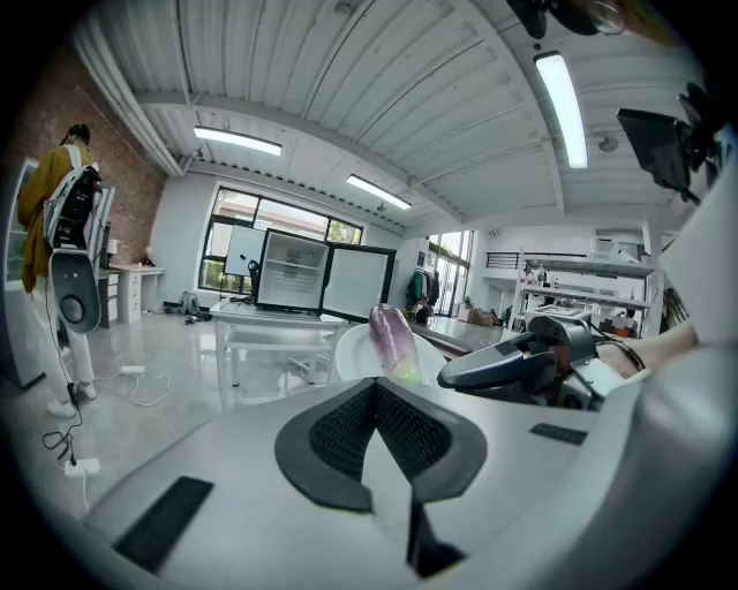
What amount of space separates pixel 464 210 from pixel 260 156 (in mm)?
4094

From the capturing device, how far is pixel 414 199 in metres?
3.26

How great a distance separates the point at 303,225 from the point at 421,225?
2.95 metres

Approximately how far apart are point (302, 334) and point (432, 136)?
265.3cm

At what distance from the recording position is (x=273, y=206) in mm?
3445

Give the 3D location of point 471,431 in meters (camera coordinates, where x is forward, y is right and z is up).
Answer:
(0.050, 0.037, -0.052)

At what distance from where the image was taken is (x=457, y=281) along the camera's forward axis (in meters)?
4.80

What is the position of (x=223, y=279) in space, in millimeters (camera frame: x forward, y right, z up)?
(2977, -3080, 309)

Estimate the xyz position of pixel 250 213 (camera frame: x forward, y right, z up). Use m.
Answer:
(3.235, -2.692, 1.804)

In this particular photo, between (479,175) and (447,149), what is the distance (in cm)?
71.2

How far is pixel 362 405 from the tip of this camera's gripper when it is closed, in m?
0.03

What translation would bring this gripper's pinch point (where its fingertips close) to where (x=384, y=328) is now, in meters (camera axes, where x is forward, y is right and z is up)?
(0.092, 0.008, 0.012)

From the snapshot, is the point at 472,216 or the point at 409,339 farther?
the point at 472,216

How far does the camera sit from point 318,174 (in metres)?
2.87

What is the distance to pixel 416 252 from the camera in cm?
510.5

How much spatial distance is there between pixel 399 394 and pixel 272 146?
2796 millimetres

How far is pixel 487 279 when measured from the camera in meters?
4.47

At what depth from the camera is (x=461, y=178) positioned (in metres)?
2.28

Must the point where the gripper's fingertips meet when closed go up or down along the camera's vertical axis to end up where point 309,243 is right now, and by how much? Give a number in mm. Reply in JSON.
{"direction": "up", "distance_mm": 384}

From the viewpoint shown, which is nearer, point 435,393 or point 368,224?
point 435,393

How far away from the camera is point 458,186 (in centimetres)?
251.4

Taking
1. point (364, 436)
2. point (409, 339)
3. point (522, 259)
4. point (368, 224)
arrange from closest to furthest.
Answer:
point (364, 436)
point (409, 339)
point (522, 259)
point (368, 224)

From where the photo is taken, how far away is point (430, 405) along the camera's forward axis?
7.2 cm

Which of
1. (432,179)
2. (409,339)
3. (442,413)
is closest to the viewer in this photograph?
(442,413)

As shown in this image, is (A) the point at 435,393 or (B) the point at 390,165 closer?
(A) the point at 435,393

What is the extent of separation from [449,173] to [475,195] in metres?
0.75

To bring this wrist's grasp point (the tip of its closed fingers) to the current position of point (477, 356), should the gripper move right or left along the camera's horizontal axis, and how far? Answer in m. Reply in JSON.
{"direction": "right", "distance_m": 0.095}
